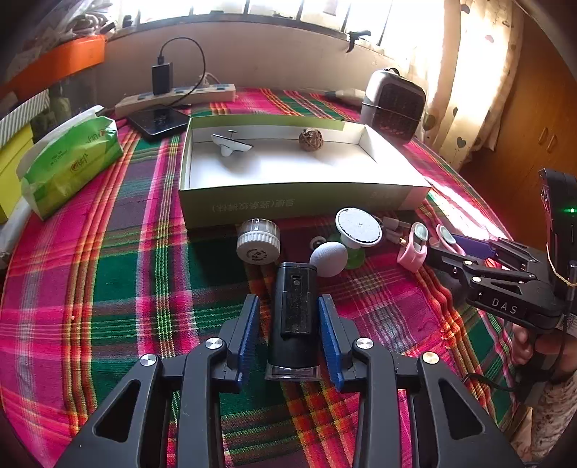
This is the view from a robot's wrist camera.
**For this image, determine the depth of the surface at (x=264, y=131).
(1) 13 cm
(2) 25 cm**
2

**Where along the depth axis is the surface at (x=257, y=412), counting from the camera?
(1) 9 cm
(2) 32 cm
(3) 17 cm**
1

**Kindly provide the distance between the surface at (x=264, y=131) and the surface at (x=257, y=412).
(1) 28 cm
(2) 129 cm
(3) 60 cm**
1

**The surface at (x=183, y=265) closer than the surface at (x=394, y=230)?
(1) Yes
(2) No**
1

